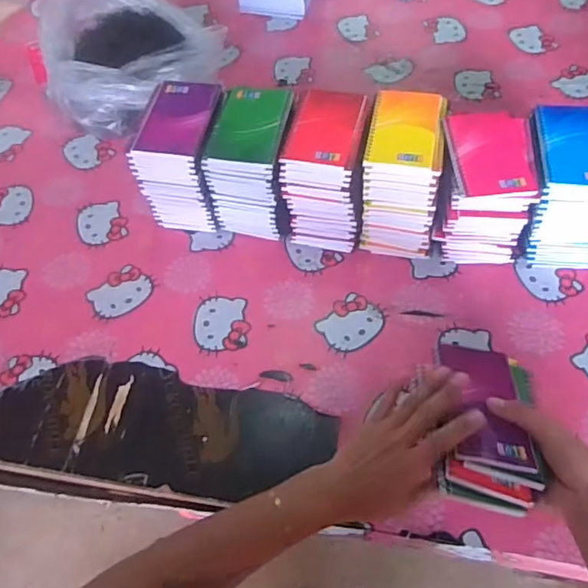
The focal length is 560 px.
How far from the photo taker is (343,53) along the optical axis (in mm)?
1017

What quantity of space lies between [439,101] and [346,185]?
0.552 feet

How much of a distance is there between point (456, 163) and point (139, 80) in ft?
1.692

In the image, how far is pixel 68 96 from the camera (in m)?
0.906

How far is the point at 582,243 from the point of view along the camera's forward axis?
0.722 m

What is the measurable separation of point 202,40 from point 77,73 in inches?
8.08

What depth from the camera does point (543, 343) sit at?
2.306 ft

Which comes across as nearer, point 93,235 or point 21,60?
point 93,235

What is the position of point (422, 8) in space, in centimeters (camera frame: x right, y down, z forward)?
(25.6, -57.0, 108.0)

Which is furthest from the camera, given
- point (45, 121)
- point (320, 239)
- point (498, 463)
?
point (45, 121)

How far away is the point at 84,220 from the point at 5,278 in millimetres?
138

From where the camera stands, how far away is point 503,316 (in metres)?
0.723

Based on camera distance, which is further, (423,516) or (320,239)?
(320,239)

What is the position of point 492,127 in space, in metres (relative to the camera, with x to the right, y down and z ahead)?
(0.246, -0.207, 0.675)

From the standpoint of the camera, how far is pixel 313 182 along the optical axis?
0.689 meters

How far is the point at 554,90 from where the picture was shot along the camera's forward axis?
0.947 metres

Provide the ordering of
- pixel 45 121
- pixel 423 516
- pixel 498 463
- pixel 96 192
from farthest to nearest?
pixel 45 121
pixel 96 192
pixel 423 516
pixel 498 463

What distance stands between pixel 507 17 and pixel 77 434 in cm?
104.8

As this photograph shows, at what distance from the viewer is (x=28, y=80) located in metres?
1.051

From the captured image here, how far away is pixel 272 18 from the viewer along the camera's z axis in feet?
3.551

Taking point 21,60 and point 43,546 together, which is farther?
point 43,546

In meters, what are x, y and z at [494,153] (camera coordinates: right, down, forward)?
(0.240, -0.168, 0.654)

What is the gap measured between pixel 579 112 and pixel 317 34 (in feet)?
1.850
